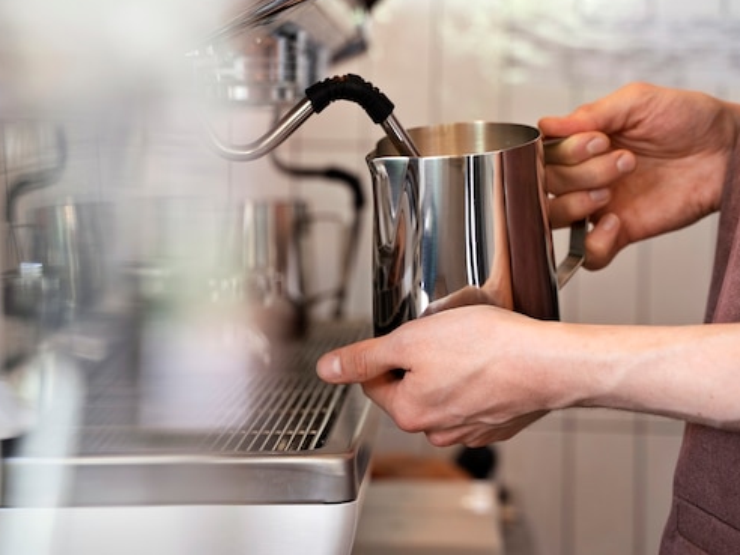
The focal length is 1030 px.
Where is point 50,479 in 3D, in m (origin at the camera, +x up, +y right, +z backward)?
(-0.11, -0.17, -0.55)

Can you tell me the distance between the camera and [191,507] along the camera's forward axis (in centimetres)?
58

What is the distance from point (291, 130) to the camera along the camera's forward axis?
64cm

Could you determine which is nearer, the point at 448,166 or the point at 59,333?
the point at 59,333

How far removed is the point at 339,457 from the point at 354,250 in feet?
3.39

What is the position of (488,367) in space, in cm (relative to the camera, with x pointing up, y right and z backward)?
(-5, 7, -63)

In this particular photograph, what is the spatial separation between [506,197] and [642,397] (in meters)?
0.14

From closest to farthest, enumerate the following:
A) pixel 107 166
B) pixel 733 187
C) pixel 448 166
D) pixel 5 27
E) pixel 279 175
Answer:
pixel 5 27 → pixel 107 166 → pixel 448 166 → pixel 733 187 → pixel 279 175

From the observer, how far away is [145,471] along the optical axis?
1.89 ft

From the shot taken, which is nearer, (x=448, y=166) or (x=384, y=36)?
(x=448, y=166)

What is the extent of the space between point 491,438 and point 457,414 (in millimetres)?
69

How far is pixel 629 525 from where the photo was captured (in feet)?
6.07

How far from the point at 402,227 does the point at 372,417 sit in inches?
8.6

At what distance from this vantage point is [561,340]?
0.62 meters

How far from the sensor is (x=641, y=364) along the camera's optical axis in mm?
608

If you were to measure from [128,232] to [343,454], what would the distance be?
0.18 meters

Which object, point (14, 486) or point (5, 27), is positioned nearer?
point (5, 27)

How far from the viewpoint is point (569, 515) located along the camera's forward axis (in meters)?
1.86

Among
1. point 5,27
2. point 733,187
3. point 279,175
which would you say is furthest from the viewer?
point 279,175

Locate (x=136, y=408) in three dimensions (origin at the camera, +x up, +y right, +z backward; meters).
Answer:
(-0.08, -0.14, -0.62)

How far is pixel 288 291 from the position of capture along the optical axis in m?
1.13

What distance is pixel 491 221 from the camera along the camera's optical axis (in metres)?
0.63

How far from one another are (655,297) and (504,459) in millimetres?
391
